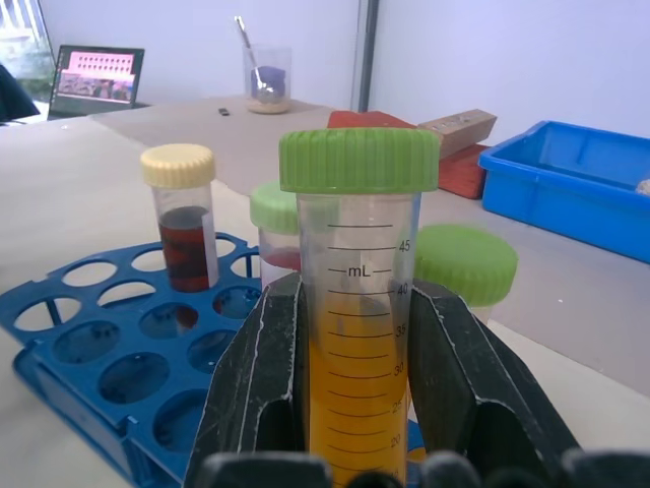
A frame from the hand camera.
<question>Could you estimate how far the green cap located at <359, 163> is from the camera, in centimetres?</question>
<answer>roughly 7.3 centimetres</answer>
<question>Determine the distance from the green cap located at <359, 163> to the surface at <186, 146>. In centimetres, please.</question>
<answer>roughly 15.6 centimetres</answer>
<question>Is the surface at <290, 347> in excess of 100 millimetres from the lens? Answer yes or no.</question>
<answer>no</answer>
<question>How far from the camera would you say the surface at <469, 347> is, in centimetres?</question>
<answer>roughly 6.7 centimetres</answer>
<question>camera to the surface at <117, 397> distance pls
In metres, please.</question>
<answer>roughly 0.165 metres</answer>
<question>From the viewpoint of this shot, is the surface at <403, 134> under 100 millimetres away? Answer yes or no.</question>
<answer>yes</answer>
